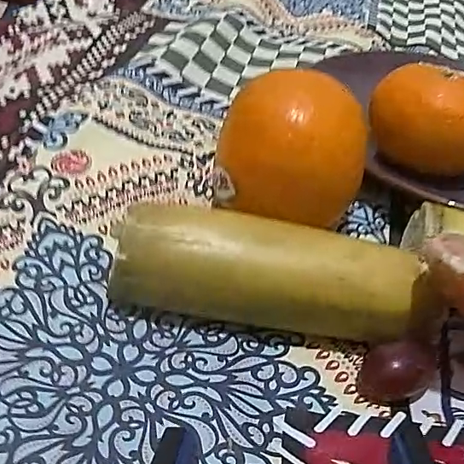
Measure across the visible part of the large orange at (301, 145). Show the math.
Real size ≈ 5.3 cm
Opposite edges: (220, 130), (364, 157)
Size in the image = √((364 − 220)² + (157 − 130)²) = 147 px
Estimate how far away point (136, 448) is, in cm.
14.0
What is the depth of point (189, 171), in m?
0.220
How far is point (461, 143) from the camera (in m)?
0.222
